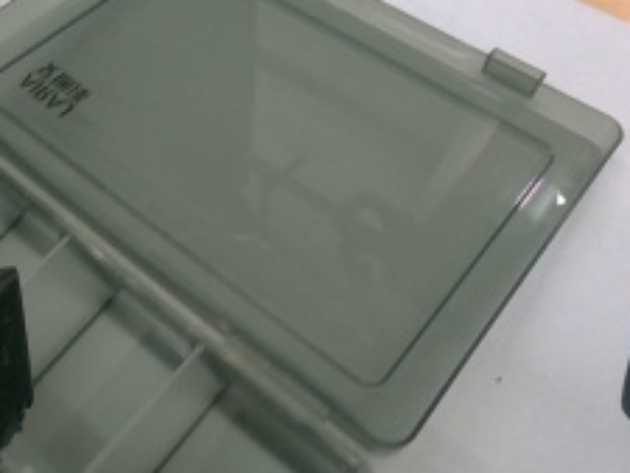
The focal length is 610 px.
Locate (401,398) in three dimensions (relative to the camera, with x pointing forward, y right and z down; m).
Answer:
(0.180, 0.025, 0.048)

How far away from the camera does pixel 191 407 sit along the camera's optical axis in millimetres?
163

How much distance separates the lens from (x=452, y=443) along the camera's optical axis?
175mm

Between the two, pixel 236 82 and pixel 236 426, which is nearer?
pixel 236 426

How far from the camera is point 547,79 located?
228mm

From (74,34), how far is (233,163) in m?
0.09

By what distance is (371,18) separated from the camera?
9.58 inches

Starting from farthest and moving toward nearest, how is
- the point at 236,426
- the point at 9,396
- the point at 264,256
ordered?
the point at 264,256, the point at 236,426, the point at 9,396

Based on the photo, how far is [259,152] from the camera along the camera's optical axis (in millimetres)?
219

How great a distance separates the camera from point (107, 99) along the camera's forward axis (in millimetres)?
229

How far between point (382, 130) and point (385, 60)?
0.03 m

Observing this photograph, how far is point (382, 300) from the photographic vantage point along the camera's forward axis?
0.634 ft

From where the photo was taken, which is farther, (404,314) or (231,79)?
(231,79)

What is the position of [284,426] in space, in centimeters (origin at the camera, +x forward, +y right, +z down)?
(17.4, -0.9, 5.5)

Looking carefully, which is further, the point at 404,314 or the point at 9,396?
the point at 404,314

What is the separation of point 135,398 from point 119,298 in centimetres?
3.3

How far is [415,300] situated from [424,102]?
76mm

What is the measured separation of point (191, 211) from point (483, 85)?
0.11 meters

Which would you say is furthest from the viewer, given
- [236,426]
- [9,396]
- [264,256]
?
[264,256]

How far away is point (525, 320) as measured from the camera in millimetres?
190

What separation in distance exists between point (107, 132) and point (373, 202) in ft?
0.33

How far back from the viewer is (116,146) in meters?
0.22

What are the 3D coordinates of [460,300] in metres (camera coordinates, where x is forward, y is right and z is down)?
(0.193, 0.045, 0.020)
